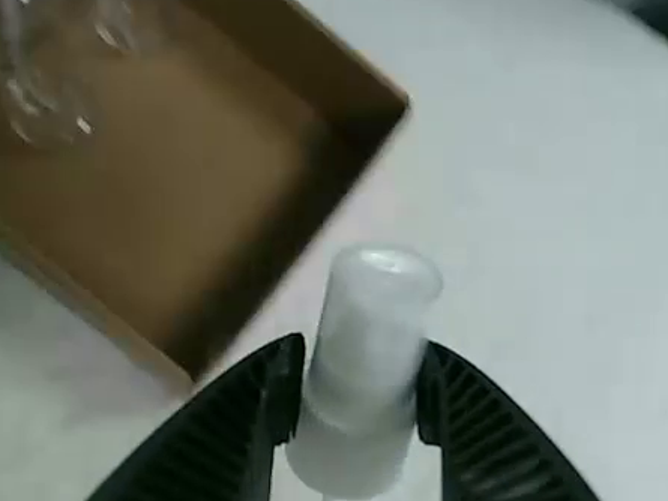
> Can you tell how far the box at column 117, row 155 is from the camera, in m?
About 0.349 m from the camera.
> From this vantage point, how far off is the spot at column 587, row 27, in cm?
It's about 46.6 cm away.
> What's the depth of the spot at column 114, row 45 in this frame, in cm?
Roughly 36.6 cm.
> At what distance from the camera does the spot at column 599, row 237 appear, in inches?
It's about 16.2 in away.
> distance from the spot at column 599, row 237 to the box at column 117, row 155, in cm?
Straight line: 28.1 cm.
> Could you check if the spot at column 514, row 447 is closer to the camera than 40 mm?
No.
